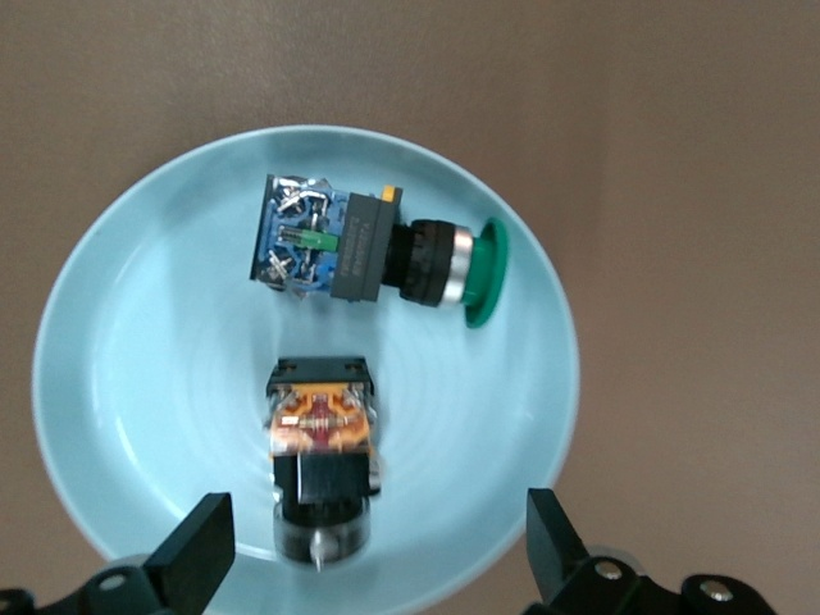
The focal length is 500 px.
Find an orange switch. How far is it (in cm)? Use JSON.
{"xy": [319, 469], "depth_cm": 16.6}
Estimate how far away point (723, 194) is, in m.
0.20
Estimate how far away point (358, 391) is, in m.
0.17
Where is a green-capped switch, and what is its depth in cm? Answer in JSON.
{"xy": [372, 251], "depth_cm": 15.4}
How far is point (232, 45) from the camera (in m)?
0.17
